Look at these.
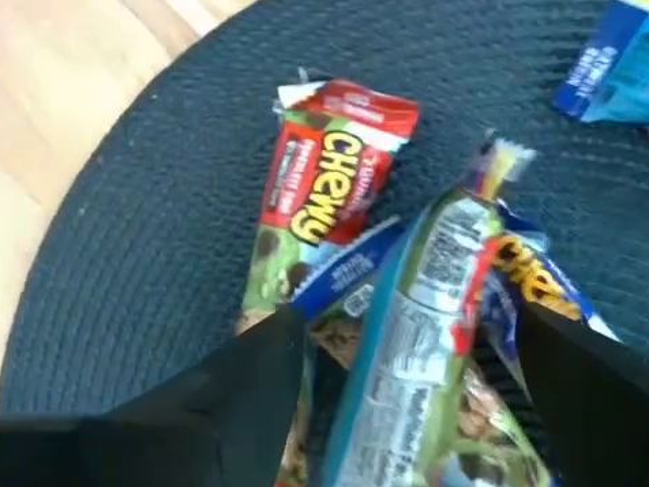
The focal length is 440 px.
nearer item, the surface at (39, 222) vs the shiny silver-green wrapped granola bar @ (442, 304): The shiny silver-green wrapped granola bar @ (442, 304).
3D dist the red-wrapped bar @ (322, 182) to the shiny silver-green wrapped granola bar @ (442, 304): 5.2 centimeters.
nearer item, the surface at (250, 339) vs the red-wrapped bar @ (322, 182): The surface at (250, 339).
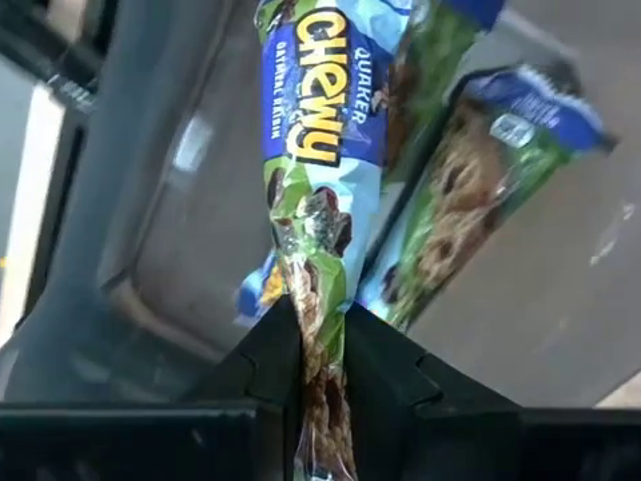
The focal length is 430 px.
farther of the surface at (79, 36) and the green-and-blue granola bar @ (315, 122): The surface at (79, 36).
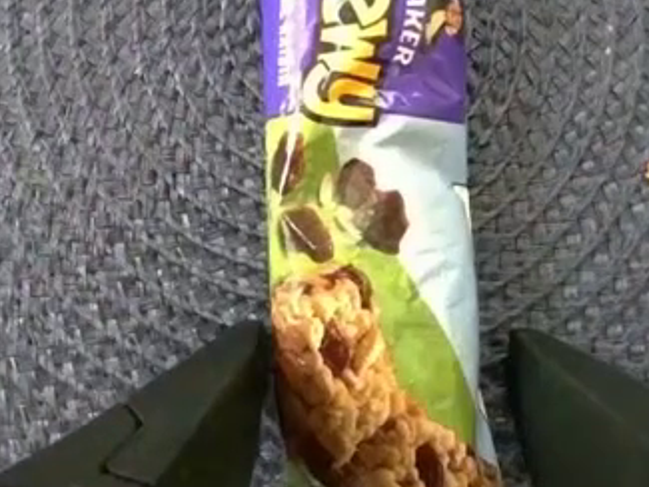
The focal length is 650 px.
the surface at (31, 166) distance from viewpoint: 11.1 centimeters.
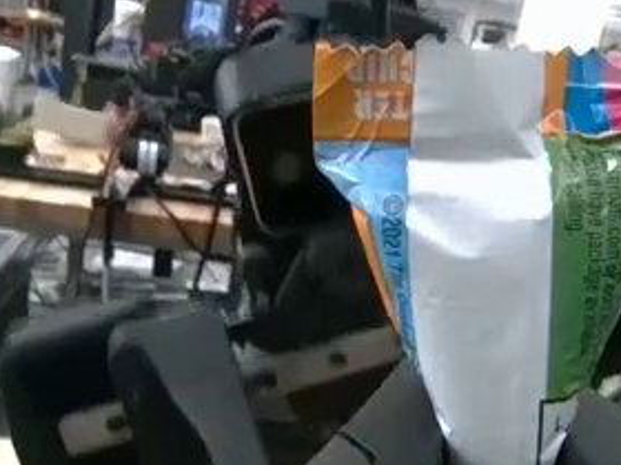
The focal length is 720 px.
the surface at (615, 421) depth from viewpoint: 7.3 centimeters.
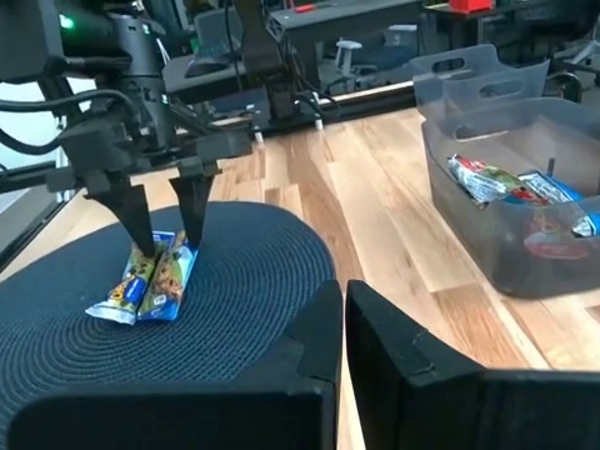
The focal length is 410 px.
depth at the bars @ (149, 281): 37.2 centimeters.
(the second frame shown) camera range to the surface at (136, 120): 16.9 centimeters.
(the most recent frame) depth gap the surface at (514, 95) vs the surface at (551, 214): 28.8 centimeters.
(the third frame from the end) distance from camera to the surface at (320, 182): 9.6 centimeters.
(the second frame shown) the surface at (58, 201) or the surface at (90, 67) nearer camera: The surface at (90, 67).
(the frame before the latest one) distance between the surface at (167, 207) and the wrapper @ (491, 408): 154.3 centimeters.
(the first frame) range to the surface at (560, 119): 12.7 centimeters.
